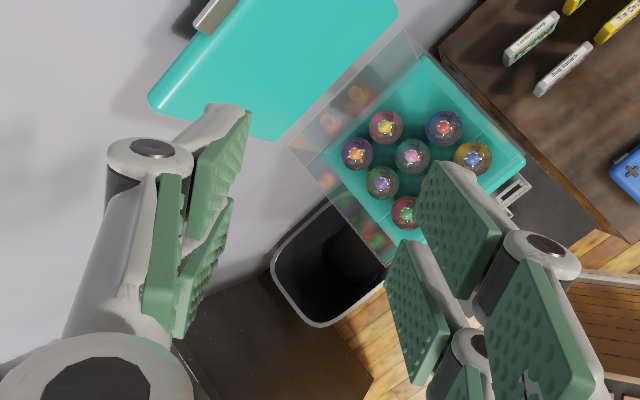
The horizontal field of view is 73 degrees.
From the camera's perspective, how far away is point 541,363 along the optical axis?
66mm

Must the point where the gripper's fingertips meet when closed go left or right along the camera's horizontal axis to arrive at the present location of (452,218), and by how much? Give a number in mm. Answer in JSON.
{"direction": "right", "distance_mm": 33}

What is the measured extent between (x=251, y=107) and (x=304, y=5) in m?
0.104

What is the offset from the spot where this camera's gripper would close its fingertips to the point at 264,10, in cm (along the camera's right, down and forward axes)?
(-3.9, -13.9, 16.6)

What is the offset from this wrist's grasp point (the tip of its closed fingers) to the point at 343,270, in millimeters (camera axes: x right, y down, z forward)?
(86, 252, 1459)

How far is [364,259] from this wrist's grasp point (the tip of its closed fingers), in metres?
1.453

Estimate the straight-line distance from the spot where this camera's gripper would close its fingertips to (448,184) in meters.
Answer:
0.038

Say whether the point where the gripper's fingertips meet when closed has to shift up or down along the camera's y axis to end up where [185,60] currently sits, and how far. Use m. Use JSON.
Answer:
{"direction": "up", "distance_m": 0.105}

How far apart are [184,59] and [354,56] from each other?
0.193 metres

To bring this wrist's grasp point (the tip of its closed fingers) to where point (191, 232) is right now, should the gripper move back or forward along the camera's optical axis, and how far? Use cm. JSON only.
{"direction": "back", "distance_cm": 3.3}

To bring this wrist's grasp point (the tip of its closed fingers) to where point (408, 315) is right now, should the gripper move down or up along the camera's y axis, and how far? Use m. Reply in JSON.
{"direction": "down", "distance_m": 0.026}

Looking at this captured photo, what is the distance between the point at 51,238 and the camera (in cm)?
48.4

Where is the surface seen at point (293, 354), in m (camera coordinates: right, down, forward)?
(-0.080, 0.464, 1.290)

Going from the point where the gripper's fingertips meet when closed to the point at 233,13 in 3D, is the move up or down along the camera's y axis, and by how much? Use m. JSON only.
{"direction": "up", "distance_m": 0.132}

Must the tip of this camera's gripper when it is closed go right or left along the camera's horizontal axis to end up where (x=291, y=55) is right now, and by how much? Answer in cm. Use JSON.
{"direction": "left", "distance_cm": 2.5}

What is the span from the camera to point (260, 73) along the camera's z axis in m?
0.352

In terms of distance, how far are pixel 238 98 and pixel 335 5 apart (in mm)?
108

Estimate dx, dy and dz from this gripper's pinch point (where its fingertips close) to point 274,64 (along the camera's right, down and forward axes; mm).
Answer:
(-39, -120, 226)

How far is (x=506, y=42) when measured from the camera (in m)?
0.737

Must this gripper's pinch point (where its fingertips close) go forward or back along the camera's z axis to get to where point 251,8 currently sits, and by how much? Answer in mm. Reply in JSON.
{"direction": "forward", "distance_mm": 157}
